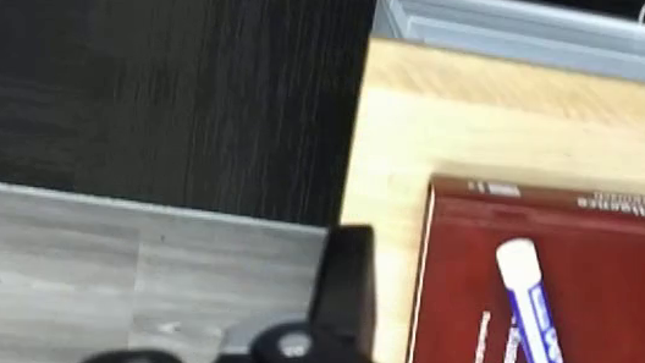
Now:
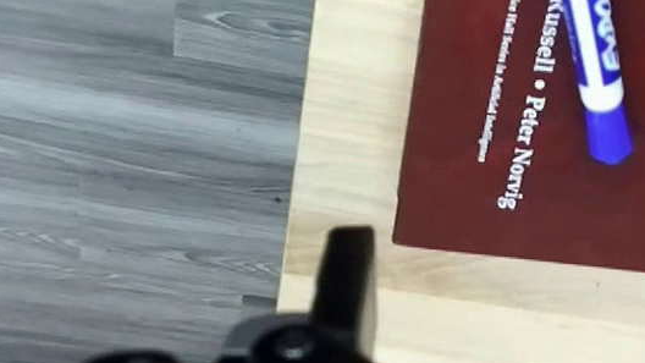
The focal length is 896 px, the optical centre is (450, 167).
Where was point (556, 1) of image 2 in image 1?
[515, 333]
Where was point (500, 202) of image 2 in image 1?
out of view
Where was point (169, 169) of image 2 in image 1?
out of view
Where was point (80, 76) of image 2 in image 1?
out of view
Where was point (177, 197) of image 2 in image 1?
out of view
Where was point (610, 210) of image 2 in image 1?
out of view
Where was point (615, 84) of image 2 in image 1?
out of view
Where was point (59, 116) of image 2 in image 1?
out of view
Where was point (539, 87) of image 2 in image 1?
out of view
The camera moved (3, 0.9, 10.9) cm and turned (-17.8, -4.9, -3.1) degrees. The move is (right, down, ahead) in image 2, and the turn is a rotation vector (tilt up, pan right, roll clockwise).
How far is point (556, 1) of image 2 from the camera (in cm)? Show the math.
Same point in image 1: (515, 333)
Lens distortion: small
Without the rotation = (515, 333) rotated by (17.8, 4.9, 3.1) degrees = (591, 58)
Disparity in y = 58 - 1 = 57 px
Pixels from centre = 58 - 167 = -109 px
Depth = (focal length * move down - pixels from centre * move ahead) / disparity = (896 * 0.9 - (-109) * 10.9) / 57 = (806.4 - (-1188.1)) / 57 = 1994.5 / 57 = 35.0 cm
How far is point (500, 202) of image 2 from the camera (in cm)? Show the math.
Same point in image 1: out of view, so can't triangulate
Depth: about 40.1 cm
